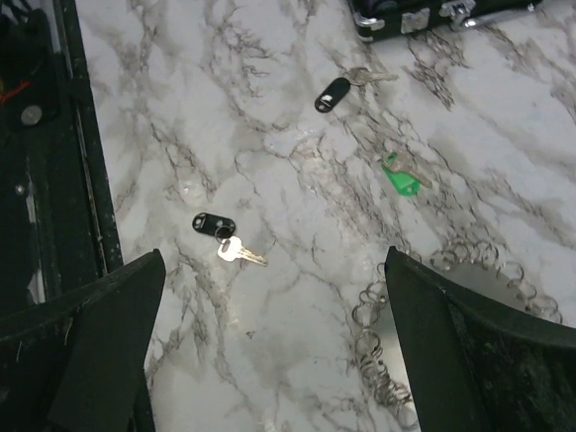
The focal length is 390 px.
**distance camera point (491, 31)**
About 420mm

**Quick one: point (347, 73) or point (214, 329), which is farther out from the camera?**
Point (347, 73)

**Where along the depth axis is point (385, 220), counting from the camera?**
About 373mm

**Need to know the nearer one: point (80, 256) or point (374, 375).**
Point (374, 375)

